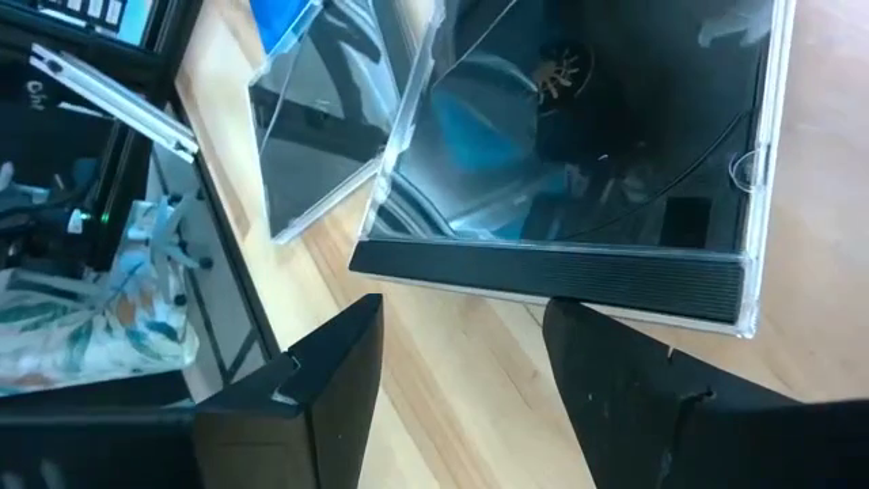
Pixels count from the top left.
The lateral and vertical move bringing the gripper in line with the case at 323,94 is eight centimetres to the left and five centimetres up.
